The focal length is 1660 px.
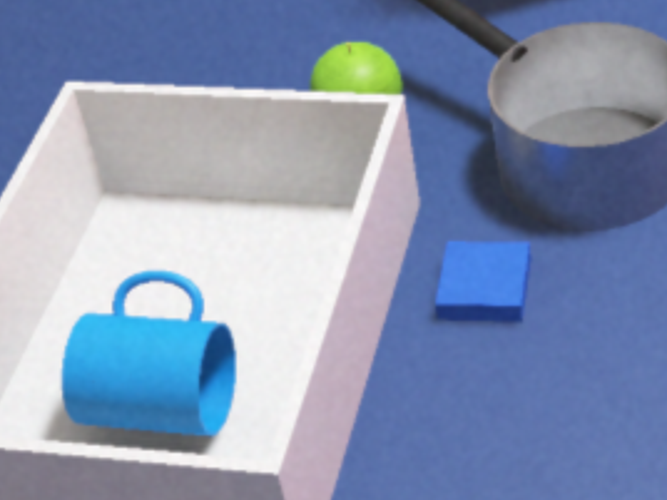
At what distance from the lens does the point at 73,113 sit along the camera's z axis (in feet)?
4.743

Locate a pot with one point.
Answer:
(576, 105)

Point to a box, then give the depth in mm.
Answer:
[484, 282], 1339 mm

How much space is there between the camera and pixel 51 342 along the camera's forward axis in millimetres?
1387

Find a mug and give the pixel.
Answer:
(150, 366)

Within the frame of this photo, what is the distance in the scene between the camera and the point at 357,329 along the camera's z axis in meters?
1.270

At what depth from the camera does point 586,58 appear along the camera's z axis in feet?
4.827

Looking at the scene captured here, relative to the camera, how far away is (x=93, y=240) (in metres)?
1.474

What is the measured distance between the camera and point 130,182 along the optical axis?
150.6 cm

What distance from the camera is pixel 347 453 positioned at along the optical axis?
1255 millimetres

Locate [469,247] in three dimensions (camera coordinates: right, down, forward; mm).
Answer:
(112, -2, 1372)

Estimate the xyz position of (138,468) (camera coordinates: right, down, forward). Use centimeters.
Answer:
(-13.2, 14.8, 112.8)

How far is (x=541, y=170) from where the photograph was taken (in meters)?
1.365
